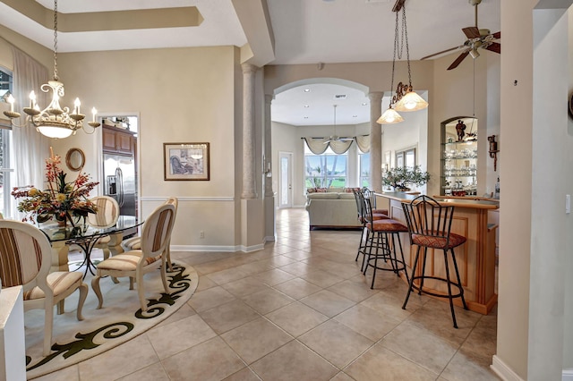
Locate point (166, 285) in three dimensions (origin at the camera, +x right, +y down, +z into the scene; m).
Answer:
(-1.30, 1.03, 2.77)

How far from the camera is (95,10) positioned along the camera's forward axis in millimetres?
3668

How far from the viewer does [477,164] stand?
455 centimetres

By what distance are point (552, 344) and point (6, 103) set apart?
6.07 metres

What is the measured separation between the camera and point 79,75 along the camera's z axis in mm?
4352

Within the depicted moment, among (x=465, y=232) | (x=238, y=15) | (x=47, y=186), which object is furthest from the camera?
(x=47, y=186)

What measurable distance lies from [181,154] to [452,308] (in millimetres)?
4177

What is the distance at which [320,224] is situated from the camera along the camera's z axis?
6102 millimetres

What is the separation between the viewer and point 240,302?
2594 mm

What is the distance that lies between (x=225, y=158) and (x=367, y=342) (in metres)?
3.36

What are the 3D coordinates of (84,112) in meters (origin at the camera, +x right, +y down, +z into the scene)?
(-3.43, -1.33, 4.34)

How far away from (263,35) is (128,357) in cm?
380

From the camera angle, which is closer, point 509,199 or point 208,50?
point 509,199

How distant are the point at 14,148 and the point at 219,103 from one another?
115 inches

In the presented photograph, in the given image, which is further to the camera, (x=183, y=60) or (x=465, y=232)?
(x=183, y=60)

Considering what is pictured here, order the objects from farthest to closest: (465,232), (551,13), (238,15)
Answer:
1. (238,15)
2. (465,232)
3. (551,13)

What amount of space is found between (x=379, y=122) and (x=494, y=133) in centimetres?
209

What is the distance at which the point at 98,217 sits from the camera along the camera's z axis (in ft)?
11.1

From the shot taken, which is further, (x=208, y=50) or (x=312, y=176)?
(x=312, y=176)

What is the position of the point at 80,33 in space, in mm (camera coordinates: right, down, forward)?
(-3080, -2345, 3814)

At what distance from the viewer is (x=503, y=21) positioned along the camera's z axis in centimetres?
163

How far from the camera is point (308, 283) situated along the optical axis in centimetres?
304

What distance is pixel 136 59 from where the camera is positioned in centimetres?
432
